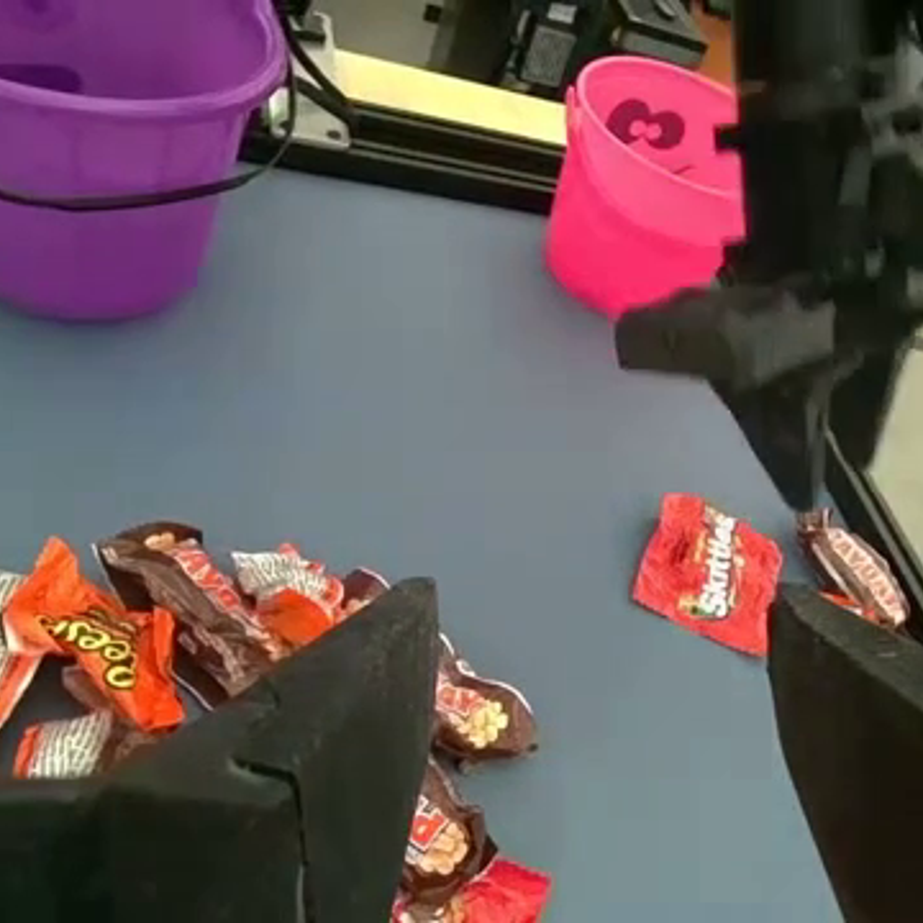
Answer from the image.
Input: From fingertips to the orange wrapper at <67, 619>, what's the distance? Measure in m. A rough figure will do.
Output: 0.23
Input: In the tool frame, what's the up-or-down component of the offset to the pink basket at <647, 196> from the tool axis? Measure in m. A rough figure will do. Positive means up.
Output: 0.04
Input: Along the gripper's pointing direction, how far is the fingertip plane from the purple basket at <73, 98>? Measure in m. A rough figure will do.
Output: 0.21
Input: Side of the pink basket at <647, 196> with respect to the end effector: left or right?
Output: right
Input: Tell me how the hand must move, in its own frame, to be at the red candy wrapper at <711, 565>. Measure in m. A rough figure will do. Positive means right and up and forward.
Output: [0.08, -0.14, 0.28]
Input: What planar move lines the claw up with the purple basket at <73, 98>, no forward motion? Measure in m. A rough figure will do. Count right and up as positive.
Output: [-0.17, 0.08]
